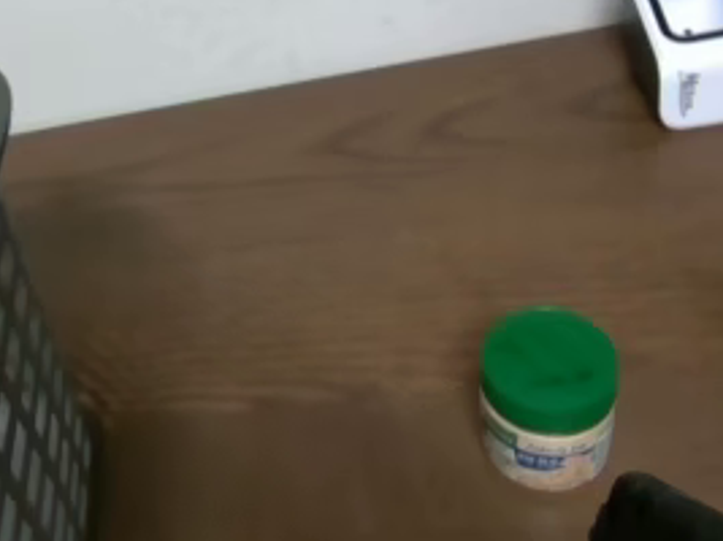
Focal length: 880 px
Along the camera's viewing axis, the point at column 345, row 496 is 53.1 centimetres out.
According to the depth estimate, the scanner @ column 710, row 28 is 67.3 centimetres from the camera.
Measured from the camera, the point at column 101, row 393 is 59.4 centimetres away.
